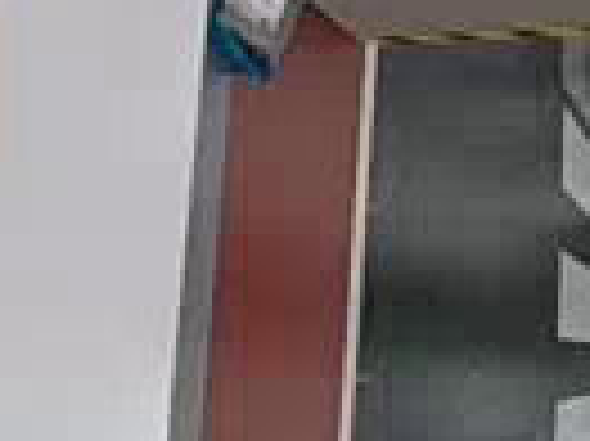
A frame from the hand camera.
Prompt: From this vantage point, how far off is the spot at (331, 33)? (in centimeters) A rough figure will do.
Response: Seen from the camera, the spot at (331, 33) lies at a depth of 284 cm.

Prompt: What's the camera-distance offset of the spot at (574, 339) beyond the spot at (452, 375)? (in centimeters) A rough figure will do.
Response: How much farther the spot at (574, 339) is than the spot at (452, 375) from the camera: 265 cm.

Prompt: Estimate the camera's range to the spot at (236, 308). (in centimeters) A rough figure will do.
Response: In this image, the depth of the spot at (236, 308) is roughly 241 cm.

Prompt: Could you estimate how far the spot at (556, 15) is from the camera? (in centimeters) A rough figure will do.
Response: From the lens, the spot at (556, 15) is about 254 cm away.

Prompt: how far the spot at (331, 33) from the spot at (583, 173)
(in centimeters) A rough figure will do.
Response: The segment joining the spot at (331, 33) and the spot at (583, 173) has a length of 480 cm.

